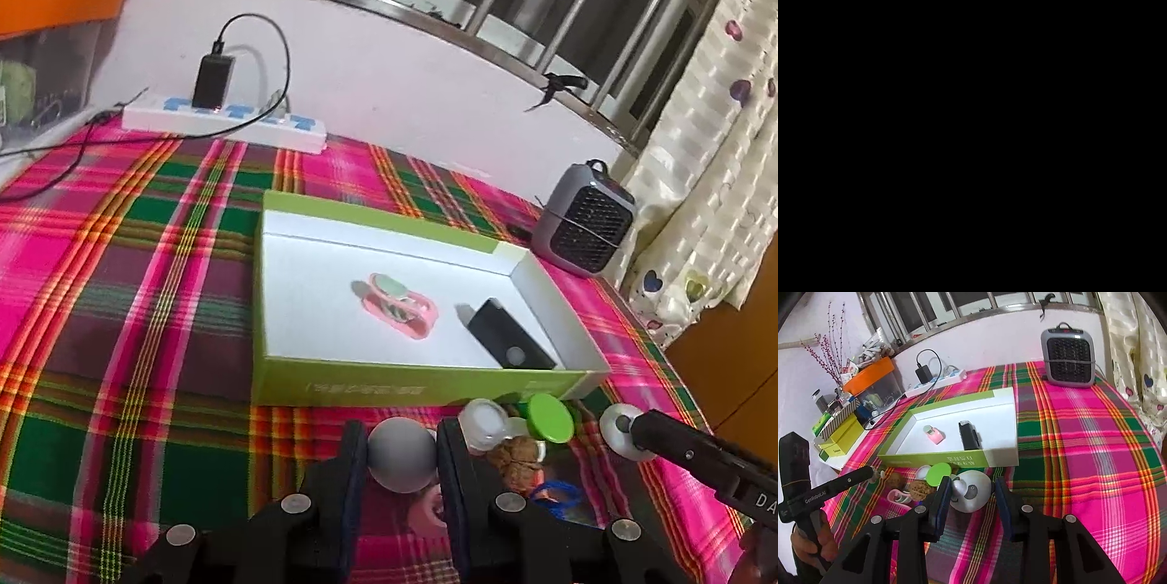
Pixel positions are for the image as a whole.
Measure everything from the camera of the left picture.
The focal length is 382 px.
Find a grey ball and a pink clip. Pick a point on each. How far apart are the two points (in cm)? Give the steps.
Grey ball: pixel (402, 462), depth ≈ 11.6 cm
Pink clip: pixel (401, 304), depth ≈ 23.1 cm
Offset across the image ≈ 5.8 cm
Depth offset = 23.1 - 11.6 = 11.5 cm
Straight-line distance = √(offset across the image² + depth offset²) = √(5.8² + 11.5²) = 12.9 cm
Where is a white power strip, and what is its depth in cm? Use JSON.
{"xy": [224, 121], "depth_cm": 34.9}
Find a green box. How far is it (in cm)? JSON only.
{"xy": [401, 389], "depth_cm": 18.7}
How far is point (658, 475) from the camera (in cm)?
24.5
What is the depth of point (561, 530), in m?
0.067
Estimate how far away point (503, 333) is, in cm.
25.8
